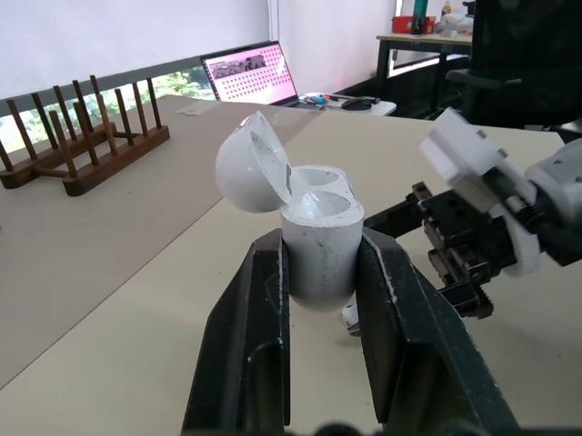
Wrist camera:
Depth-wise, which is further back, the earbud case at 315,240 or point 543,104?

point 543,104

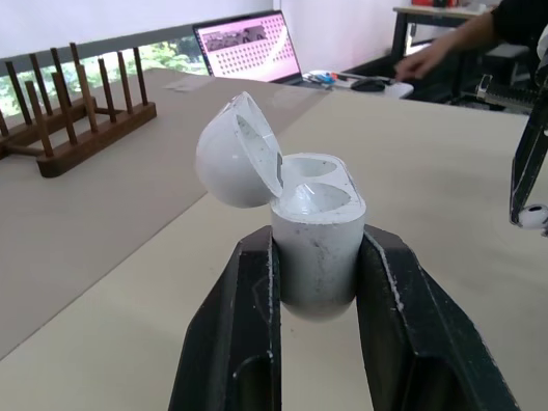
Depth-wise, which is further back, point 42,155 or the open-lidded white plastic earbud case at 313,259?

point 42,155

